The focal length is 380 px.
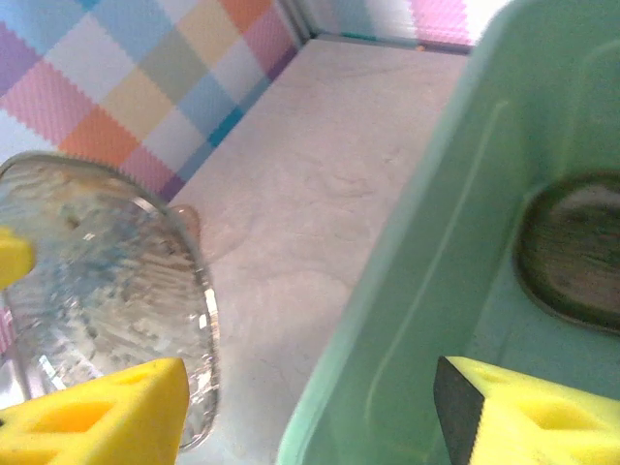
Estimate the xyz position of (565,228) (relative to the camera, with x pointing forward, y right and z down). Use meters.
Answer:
(0.320, 0.220, -0.005)

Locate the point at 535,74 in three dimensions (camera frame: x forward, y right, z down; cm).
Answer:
(27.3, 16.6, -11.6)

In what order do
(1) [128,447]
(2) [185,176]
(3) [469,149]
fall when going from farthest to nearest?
(2) [185,176], (3) [469,149], (1) [128,447]

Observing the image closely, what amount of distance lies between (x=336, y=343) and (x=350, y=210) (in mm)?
296

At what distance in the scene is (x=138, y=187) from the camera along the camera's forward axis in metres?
0.166

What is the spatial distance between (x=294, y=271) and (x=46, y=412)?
1.296 ft

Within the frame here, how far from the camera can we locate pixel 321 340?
1.317 ft

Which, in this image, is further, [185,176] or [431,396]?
[185,176]

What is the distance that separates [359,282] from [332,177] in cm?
32.5

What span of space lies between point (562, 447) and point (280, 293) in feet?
1.329

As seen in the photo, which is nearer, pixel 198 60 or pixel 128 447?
pixel 128 447

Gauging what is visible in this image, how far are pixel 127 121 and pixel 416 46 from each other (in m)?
0.473

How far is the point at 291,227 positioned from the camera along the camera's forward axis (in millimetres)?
498

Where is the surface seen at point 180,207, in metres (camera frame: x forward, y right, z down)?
(0.606, -0.199, -0.041)

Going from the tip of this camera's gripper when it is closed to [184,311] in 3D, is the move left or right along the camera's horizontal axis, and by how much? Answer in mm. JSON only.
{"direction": "left", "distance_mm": 58}

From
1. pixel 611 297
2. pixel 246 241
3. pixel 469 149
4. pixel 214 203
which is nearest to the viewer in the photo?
pixel 469 149

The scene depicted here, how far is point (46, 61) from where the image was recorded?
511 mm

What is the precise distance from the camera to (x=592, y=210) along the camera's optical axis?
0.315m

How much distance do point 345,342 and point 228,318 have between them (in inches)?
12.26

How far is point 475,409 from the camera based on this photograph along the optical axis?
2.87 inches

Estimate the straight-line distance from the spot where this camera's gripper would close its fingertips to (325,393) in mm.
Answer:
94

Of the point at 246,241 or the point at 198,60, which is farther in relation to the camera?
the point at 198,60

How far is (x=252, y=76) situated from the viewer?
728 millimetres

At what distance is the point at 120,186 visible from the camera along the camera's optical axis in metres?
0.169

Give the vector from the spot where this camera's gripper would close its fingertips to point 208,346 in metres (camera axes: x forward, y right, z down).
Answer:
(0.080, -0.045, 0.016)

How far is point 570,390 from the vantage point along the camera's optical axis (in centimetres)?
7.1

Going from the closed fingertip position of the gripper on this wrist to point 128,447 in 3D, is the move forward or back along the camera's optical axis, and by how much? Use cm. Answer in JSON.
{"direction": "back", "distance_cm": 2.7}
